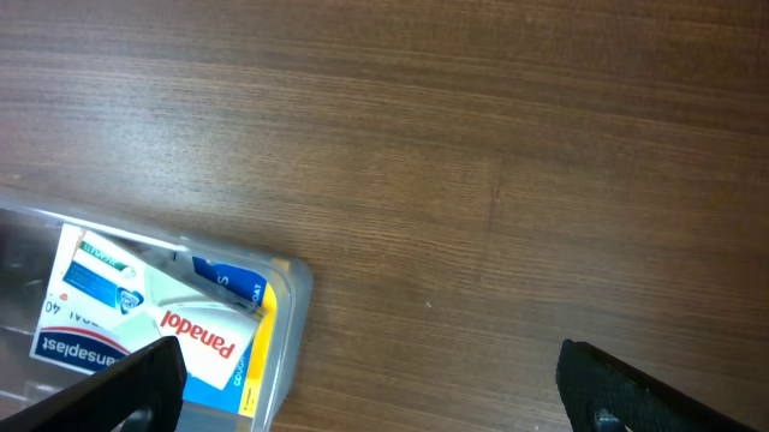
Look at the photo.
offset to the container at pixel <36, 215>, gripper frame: 28.0 cm left / 5.9 cm down / 21.0 cm forward
